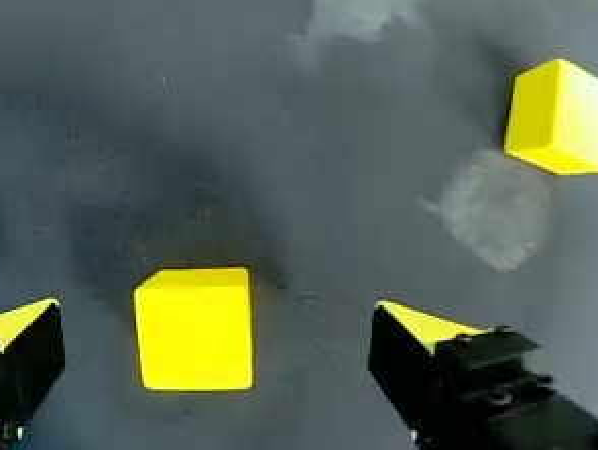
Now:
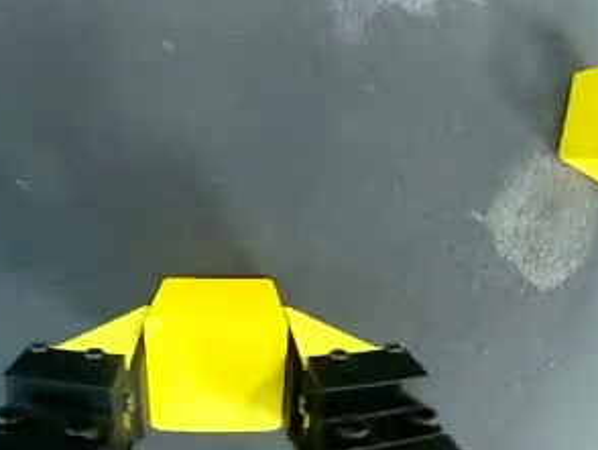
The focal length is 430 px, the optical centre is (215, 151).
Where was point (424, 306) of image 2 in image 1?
[389, 289]
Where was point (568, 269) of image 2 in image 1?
[526, 251]
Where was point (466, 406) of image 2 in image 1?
hidden
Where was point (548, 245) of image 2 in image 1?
[502, 229]
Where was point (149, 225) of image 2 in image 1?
[147, 227]
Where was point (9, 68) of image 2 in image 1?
[26, 101]
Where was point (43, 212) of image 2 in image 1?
[58, 221]
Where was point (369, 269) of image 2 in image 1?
[336, 258]
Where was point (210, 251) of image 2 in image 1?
[199, 247]
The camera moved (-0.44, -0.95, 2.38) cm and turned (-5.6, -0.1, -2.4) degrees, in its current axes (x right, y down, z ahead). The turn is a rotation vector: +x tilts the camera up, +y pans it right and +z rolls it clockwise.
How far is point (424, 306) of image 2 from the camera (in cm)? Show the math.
Same point in image 1: (389, 289)
Lens distortion: too large to triangulate
Estimated depth ≈ 10.7 cm
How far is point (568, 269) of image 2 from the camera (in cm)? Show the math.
Same point in image 1: (526, 251)
Lens distortion: too large to triangulate
Estimated depth ≈ 10.3 cm
